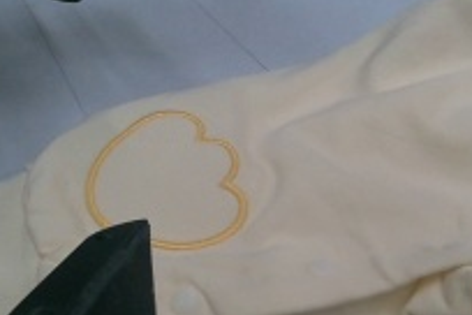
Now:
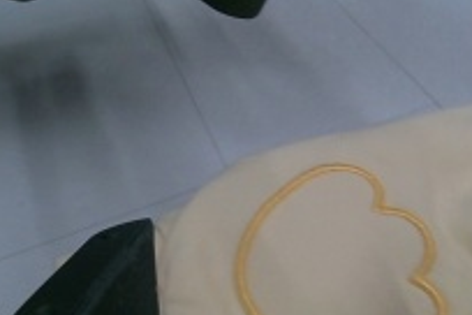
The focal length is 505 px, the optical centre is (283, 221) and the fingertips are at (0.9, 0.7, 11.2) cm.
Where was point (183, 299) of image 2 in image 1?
[40, 210]
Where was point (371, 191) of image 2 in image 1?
[194, 128]
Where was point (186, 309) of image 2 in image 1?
[42, 216]
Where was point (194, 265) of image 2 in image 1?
[51, 188]
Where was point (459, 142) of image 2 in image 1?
[272, 92]
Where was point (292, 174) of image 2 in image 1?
[131, 121]
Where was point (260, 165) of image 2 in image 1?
[105, 117]
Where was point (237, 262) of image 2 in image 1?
[87, 186]
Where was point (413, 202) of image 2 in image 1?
[226, 133]
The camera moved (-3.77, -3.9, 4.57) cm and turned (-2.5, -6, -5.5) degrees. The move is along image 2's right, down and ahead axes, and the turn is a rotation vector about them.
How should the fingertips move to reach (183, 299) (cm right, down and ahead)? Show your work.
Same point in image 1: (40, 210)
Lens distortion: small
Corrected for the turn = (40, 210) rotated by (2.5, 6, 5.5) degrees = (105, 169)
Shift in y = 169 - 299 = -130 px
Pixels from centre = 169 - 221 = -52 px
Depth = (focal length × move down - pixels from centre × move ahead) / shift = (505 × (-3.9) - (-52) × 4.57) / (-130) = (-1969.5 - (-237.64)) / (-130) = -1731.86 / (-130) = 13.3 cm
Right of the camera = (x - centre x) × depth / focal length = (183 - 283) × 13.3 / 505 = -2.6 cm
Down from the camera = (y - centre y) × depth / focal length = (299 - 221) × 13.3 / 505 = 2.1 cm
Offset = (right, down, depth) - fingertips = (-2.6, 2.1, 13.3) - (0.9, 0.7, 11.2) = (-3.5, 1.4, 2.1) cm
Would closing now pinch that exact spot? no
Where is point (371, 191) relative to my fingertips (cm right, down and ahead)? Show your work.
Same point in image 1: (194, 128)
Lens distortion: small
Corrected for the turn = (194, 128) rotated by (2.5, 6, 5.5) degrees = (257, 101)
Shift in x = 257 - 371 = -114 px
Pixels from centre = 257 - 283 = -26 px
Depth = (focal length × move right - pixels from centre × move ahead) / shift = (505 × (-3.77) - (-26) × 4.57) / (-114) = (-1903.85 - (-118.82)) / (-114) = -1785.03 / (-114) = 15.7 cm
Right of the camera = (x - centre x) × depth / focal length = (371 - 283) × 15.7 / 505 = 2.7 cm
Down from the camera = (y - centre y) × depth / focal length = (191 - 221) × 15.7 / 505 = -0.9 cm
Offset = (right, down, depth) - fingertips = (2.7, -0.9, 15.7) - (0.9, 0.7, 11.2) = (1.8, -1.6, 4.5) cm
Would closing now pinch that exact spot? no
